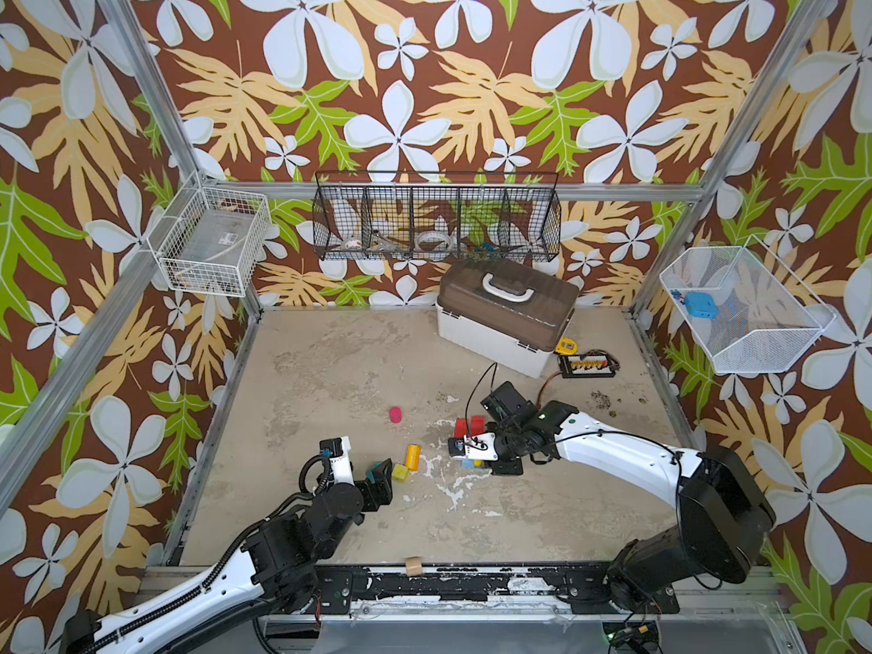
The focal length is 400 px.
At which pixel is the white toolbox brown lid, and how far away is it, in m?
(506, 310), 0.959 m
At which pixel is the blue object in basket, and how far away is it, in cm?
(701, 304), 87.2 cm
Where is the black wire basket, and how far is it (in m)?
(367, 216), 0.990 m
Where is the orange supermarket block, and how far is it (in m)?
(414, 452), 0.926 m
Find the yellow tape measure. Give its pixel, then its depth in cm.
(565, 346), 111.2 cm
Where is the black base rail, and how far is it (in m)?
(427, 588), 0.764 m
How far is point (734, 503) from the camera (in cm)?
47.6
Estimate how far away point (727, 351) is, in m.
0.71
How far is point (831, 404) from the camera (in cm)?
66.1
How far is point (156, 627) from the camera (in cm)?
48.3
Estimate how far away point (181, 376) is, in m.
0.90
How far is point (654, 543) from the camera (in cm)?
58.5
